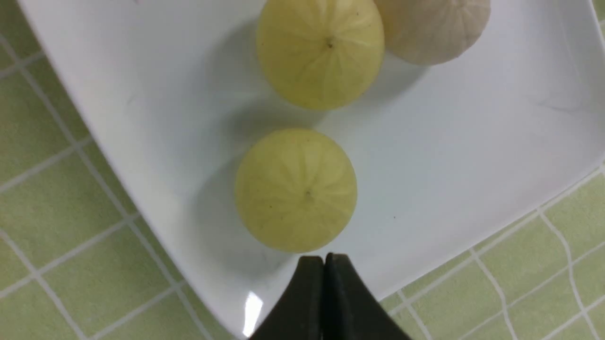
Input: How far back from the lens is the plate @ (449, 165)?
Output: 22.6 centimeters
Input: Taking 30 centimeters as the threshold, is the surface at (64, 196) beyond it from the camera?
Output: no
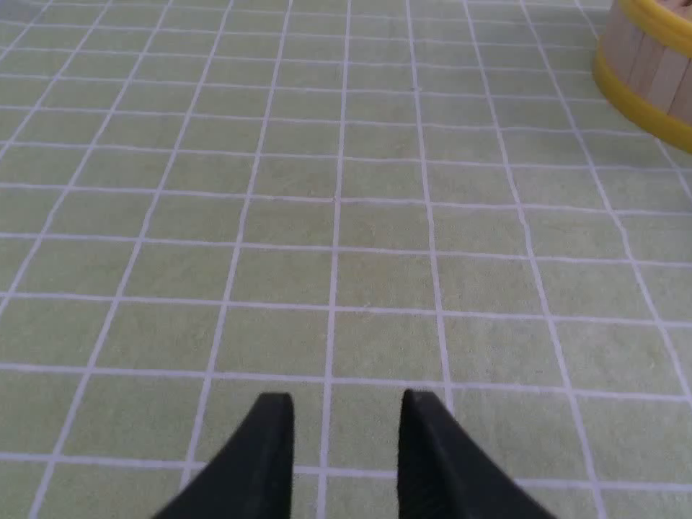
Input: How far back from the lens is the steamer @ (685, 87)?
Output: 38.4 centimeters
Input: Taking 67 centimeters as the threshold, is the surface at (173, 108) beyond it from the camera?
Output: no
